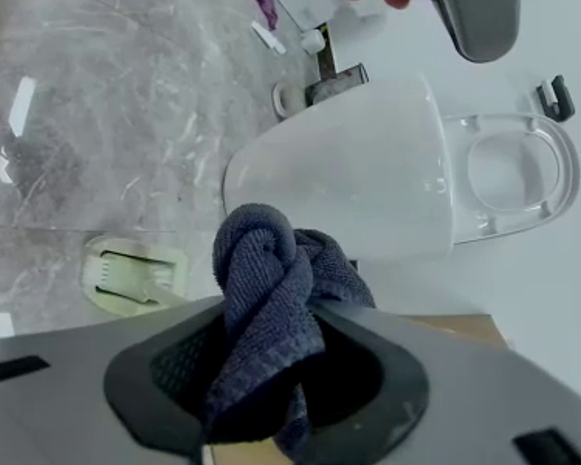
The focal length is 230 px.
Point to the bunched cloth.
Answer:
(267, 285)

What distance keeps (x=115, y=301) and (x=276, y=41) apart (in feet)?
3.223

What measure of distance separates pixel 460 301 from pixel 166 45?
1.308 m

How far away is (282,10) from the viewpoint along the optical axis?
32.33 inches

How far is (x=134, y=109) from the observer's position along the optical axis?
32.0 cm

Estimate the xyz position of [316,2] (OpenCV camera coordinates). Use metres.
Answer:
(0.159, -1.117, 0.820)

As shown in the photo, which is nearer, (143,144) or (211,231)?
(143,144)

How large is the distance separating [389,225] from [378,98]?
18.2 centimetres

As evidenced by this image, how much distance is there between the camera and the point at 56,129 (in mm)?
218

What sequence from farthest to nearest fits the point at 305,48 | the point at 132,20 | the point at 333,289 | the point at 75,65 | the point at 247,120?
1. the point at 305,48
2. the point at 247,120
3. the point at 132,20
4. the point at 75,65
5. the point at 333,289

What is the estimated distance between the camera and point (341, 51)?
1.062m

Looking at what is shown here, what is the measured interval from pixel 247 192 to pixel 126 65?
0.340 meters

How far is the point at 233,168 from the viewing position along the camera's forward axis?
0.504 meters

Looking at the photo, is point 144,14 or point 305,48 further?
point 305,48

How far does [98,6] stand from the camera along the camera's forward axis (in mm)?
214

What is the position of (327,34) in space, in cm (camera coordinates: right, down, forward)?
(24.7, -114.7, 108.1)

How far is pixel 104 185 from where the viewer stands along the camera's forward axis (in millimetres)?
293

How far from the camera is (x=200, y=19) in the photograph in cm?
42.2
